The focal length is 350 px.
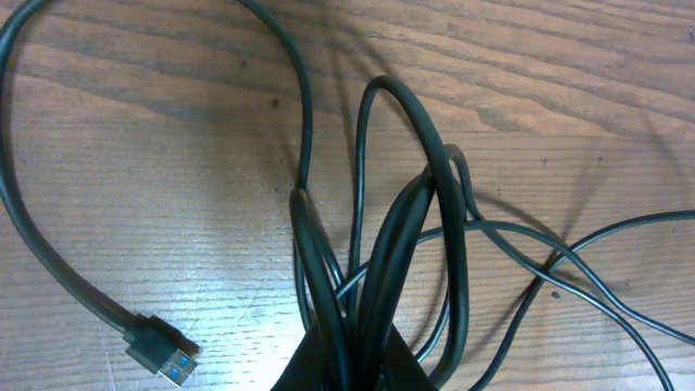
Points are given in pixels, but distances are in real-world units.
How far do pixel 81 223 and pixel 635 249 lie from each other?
0.336 metres

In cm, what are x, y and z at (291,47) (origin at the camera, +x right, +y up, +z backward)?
(-3.0, 7.6, -17.8)

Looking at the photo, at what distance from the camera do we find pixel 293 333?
0.619ft

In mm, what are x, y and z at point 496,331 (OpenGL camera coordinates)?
(92, -85, -220)

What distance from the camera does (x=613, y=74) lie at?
232 mm

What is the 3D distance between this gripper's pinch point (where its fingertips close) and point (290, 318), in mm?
103

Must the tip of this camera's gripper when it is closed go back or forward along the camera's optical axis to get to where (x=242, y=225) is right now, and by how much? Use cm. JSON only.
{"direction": "forward", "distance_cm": 8.4}

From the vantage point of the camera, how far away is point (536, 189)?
22.2cm

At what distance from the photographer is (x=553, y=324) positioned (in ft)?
0.756

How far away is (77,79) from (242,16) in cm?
8.1

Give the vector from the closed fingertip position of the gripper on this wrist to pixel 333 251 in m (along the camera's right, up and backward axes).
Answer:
(-0.008, 0.004, -0.097)

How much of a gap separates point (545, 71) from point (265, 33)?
171 millimetres

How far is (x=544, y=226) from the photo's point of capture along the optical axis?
0.225 meters

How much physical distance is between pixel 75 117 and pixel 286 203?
103 mm

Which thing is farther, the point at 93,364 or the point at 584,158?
the point at 584,158

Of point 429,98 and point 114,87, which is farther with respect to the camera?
point 429,98

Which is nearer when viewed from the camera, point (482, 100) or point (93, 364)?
point (93, 364)

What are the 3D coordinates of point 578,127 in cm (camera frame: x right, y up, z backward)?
(14.8, 4.5, -22.7)

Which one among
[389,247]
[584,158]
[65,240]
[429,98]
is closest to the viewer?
[389,247]

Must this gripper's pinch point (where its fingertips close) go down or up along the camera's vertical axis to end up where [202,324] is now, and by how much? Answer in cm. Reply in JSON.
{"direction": "down", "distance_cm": 3.1}

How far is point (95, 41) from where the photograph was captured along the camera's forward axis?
159 millimetres

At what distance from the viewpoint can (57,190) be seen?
15.9 cm

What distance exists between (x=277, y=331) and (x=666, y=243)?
27.7 cm

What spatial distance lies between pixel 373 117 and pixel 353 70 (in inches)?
1.08

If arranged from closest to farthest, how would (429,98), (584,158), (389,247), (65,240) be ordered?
(389,247) → (65,240) → (429,98) → (584,158)

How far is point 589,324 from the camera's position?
238 mm

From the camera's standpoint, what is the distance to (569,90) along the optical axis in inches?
8.82
